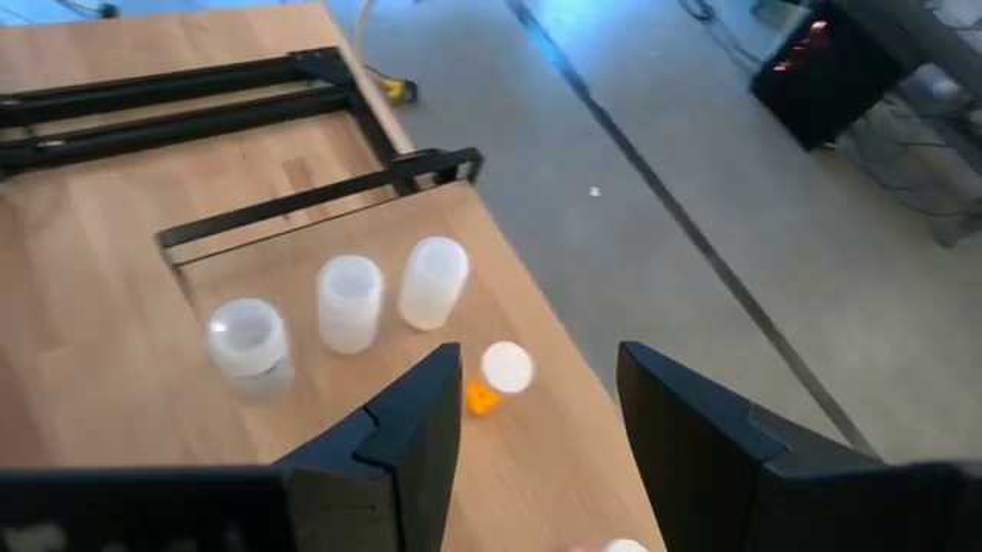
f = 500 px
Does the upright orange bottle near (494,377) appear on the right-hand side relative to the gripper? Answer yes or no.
no
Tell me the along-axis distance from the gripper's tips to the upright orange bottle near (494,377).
About 4.3 inches, forward only.
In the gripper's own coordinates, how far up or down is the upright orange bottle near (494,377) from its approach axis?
Go 2.9 inches down.
